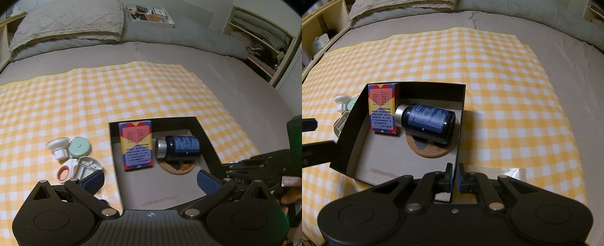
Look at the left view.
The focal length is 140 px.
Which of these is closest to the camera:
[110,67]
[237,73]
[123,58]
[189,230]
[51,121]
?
[189,230]

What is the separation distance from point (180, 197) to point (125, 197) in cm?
10.9

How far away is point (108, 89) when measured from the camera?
1.396 ft

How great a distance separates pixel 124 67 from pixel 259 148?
0.61 metres

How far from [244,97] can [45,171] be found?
34.10 inches

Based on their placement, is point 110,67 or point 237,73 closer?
point 110,67

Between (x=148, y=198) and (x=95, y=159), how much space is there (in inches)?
4.90

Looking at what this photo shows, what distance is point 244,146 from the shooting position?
0.39 meters

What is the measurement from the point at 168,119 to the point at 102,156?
0.16m

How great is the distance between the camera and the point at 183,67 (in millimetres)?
633

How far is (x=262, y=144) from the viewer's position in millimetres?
419

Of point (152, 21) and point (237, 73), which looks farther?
point (237, 73)

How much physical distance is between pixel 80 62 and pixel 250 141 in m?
0.77

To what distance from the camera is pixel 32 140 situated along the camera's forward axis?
25.9cm

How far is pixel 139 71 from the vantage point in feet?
1.66

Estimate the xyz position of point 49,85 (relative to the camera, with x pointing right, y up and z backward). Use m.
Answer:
(-0.365, 0.190, -0.384)

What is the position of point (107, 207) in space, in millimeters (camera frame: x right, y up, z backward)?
(-22, -36, -65)

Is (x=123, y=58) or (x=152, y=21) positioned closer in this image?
(x=123, y=58)

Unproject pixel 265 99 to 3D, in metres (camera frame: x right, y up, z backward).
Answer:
(0.763, 0.258, -0.672)

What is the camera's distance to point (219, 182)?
9.6 cm

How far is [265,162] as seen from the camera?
157 mm

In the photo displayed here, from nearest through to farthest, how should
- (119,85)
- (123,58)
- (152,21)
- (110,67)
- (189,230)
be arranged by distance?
(189,230)
(119,85)
(110,67)
(123,58)
(152,21)

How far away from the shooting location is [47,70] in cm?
43.9
